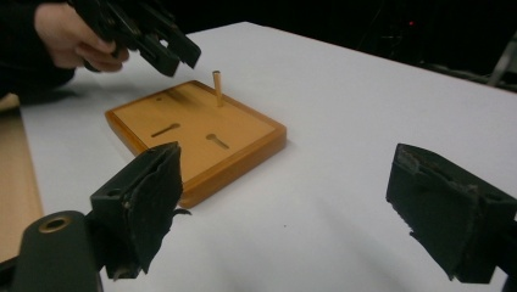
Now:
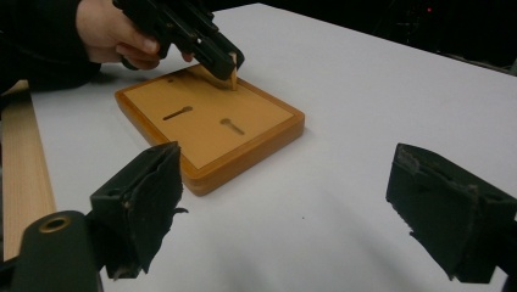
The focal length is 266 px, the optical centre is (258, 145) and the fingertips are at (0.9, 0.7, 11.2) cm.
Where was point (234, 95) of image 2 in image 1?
[219, 111]
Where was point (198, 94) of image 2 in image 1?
[184, 111]
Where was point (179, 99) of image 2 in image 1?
[167, 116]
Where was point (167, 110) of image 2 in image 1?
[155, 127]
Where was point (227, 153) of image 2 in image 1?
[212, 166]
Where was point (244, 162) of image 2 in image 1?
[229, 174]
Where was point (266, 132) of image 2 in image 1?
[249, 145]
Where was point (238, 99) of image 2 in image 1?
[223, 115]
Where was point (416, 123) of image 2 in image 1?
[395, 132]
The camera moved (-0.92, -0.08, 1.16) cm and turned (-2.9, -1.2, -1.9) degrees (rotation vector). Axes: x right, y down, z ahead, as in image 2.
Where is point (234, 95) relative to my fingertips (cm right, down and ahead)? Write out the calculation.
Match in image 1: (219, 111)
Lens distortion: small
Without the rotation = (219, 111) rotated by (2.9, 1.2, 1.9) degrees = (226, 96)
Shift in x = 226 - 234 = -8 px, too small to triangulate
Depth by eye ≈ 27.4 cm
Right of the camera = (x - centre x) · depth / focal length = (234 - 258) · 27.4 / 266 = -2.5 cm
Down from the camera = (y - centre y) · depth / focal length = (95 - 145) · 27.4 / 266 = -5.2 cm
From the fingertips = (right, down, depth) - fingertips = (-2.5, -5.2, 27.4) - (0.9, 0.7, 11.2) = (-3.4, -5.9, 16.2) cm
Between the fingers? no
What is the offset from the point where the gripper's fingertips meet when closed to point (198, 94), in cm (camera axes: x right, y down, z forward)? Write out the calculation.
Match in image 1: (184, 111)
Lens distortion: small
Without the rotation = (184, 111) rotated by (2.9, 1.2, 1.9) degrees = (191, 95)
Shift in x = 191 - 198 = -7 px, too small to triangulate
Depth by eye ≈ 27.7 cm
Right of the camera = (x - centre x) · depth / focal length = (198 - 258) · 27.7 / 266 = -6.2 cm
Down from the camera = (y - centre y) · depth / focal length = (94 - 145) · 27.7 / 266 = -5.3 cm
From the fingertips = (right, down, depth) - fingertips = (-6.2, -5.3, 27.7) - (0.9, 0.7, 11.2) = (-7.1, -6.0, 16.5) cm
Between the fingers? no
